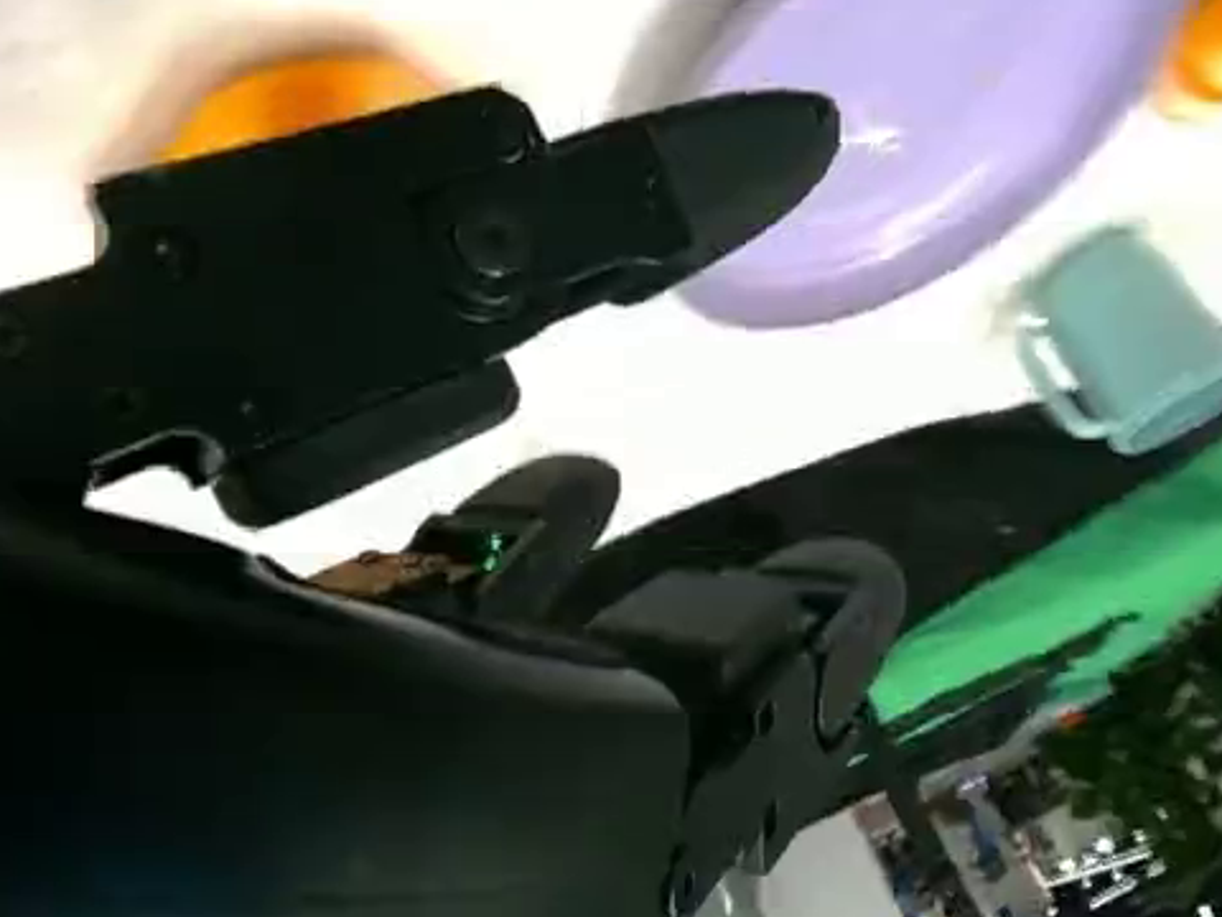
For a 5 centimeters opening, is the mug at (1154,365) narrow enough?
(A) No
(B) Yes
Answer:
(A)
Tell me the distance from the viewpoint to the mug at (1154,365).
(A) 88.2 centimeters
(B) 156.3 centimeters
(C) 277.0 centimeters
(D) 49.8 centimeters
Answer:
(D)
